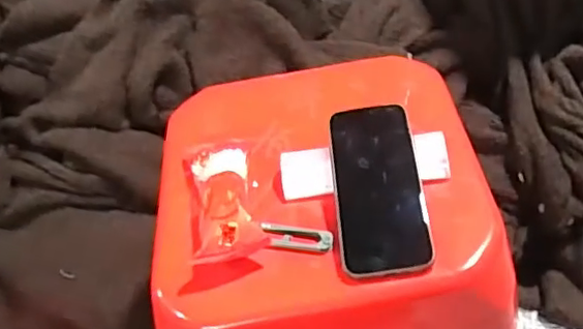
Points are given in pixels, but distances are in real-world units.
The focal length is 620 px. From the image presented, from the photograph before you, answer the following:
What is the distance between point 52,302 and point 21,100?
30.1cm

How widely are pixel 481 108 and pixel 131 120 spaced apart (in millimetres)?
536

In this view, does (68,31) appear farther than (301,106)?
Yes

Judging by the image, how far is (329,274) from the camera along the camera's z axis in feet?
1.701

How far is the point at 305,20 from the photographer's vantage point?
1.067 m

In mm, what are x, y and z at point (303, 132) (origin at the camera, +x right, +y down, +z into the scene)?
(14, -34, 652)

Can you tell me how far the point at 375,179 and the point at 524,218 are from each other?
0.522 metres

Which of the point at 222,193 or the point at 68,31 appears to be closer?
the point at 222,193

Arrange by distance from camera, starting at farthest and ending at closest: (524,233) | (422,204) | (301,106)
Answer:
1. (524,233)
2. (301,106)
3. (422,204)

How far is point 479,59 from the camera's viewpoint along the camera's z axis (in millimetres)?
967

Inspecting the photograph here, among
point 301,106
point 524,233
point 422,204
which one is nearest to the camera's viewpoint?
point 422,204

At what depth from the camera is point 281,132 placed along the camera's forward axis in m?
0.648

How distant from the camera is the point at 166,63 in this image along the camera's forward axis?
0.945 meters

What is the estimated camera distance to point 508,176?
0.962 m

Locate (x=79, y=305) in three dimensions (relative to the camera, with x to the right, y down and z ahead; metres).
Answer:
(-0.297, 0.196, 0.935)

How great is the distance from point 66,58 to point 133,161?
0.615 feet

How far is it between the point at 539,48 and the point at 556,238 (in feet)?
1.021

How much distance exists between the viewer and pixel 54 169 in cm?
93.3

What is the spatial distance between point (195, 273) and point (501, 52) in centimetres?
66.2

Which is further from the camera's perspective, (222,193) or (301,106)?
(301,106)

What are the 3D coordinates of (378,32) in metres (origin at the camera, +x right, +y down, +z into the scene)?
(0.148, -0.222, 1.018)

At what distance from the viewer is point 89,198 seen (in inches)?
36.75

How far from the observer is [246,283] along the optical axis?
1.773ft
